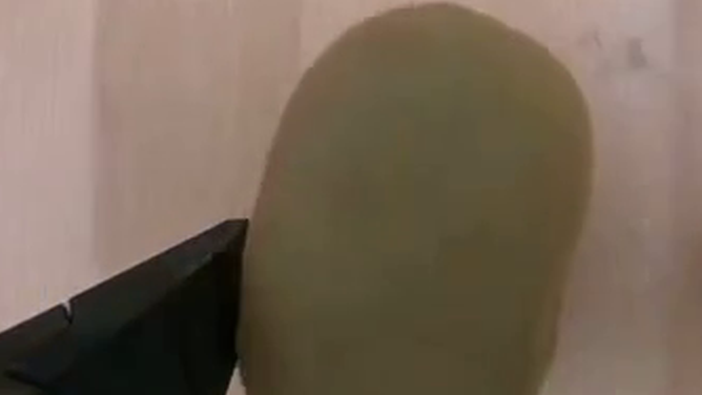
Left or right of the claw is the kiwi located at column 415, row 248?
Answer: Looks like left.
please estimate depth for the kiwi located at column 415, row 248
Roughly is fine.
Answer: Its depth is about 87 mm.
